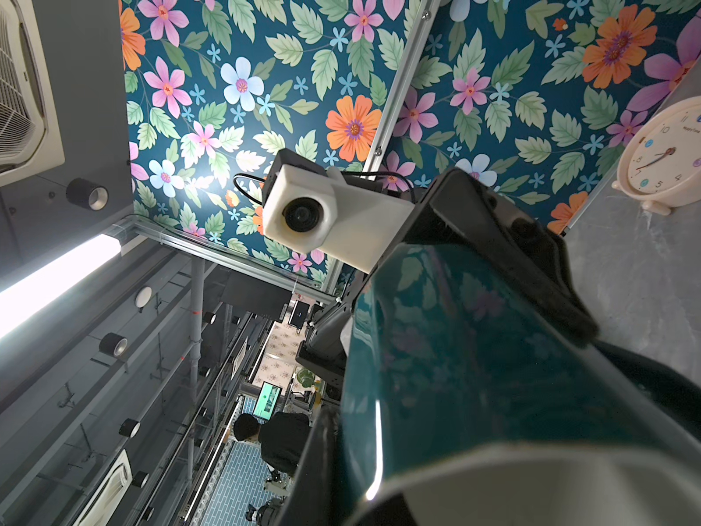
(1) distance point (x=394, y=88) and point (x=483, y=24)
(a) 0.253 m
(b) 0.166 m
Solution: (b) 0.166 m
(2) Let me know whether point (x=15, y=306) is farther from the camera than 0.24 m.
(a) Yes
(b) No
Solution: (a) Yes
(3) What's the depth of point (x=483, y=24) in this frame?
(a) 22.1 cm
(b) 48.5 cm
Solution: (b) 48.5 cm
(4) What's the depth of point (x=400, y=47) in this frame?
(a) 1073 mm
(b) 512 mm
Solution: (b) 512 mm
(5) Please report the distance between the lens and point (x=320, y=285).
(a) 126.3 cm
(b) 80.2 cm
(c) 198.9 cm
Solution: (b) 80.2 cm
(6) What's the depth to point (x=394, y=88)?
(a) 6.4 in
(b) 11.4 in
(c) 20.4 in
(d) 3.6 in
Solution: (c) 20.4 in
